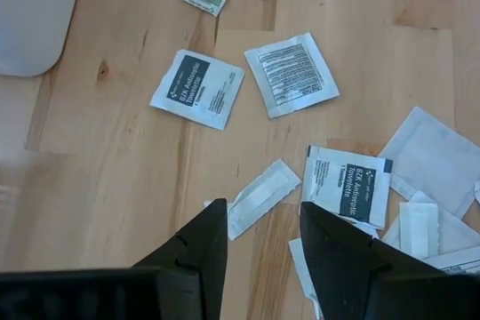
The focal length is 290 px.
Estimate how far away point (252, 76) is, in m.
0.211
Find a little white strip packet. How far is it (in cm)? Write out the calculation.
Pixel: (260, 196)
Opposite edges: (245, 187), (267, 211)
Apparent size = sqrt((267 - 245)^2 + (211 - 187)^2) = 33 px
Actual size ≈ 2.2 cm
Depth = focal length * actual size / apparent size = 290 * 2.2 / 33 = 19.3 cm
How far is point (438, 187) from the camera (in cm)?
18.9
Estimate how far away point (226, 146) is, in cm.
20.2
